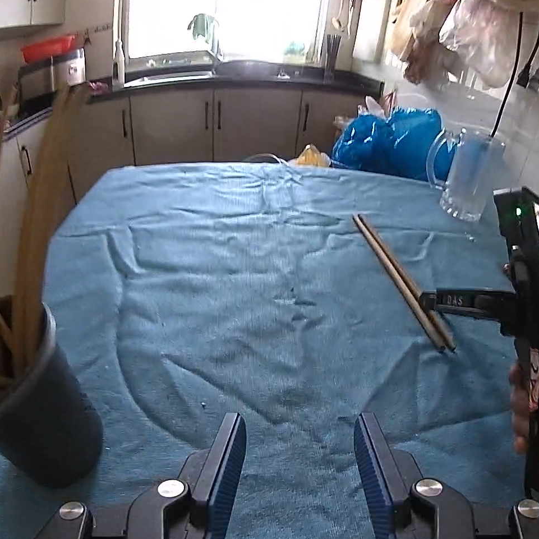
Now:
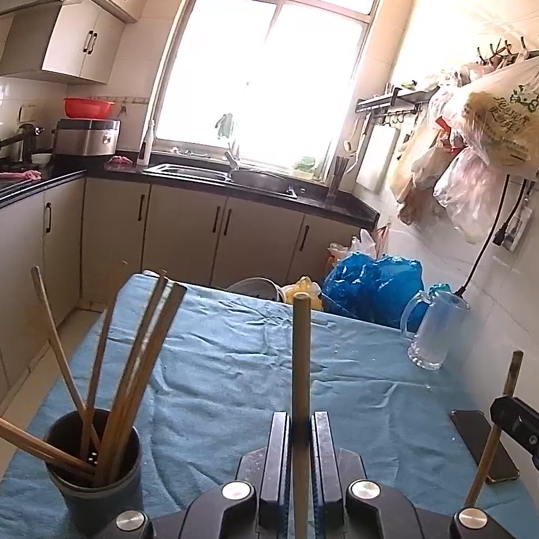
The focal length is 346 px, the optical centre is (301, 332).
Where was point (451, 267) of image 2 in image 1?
[472, 119]
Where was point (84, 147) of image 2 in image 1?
[51, 84]
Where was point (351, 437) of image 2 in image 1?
[389, 295]
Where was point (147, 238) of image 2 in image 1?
[137, 151]
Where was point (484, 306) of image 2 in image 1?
[519, 155]
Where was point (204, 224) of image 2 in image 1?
[195, 123]
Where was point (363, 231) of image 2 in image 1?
[369, 99]
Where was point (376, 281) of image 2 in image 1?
[390, 138]
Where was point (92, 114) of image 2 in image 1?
[53, 52]
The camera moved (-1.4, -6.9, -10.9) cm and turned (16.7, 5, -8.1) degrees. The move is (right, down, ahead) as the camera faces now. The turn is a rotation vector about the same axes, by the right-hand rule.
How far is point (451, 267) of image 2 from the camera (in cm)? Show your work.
Match in image 1: (472, 119)
Lens distortion: too large to triangulate
Depth by eye ≈ 95.3 cm
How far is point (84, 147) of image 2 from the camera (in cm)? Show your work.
Match in image 1: (51, 84)
Lens distortion: too large to triangulate
Depth by eye ≈ 117.5 cm
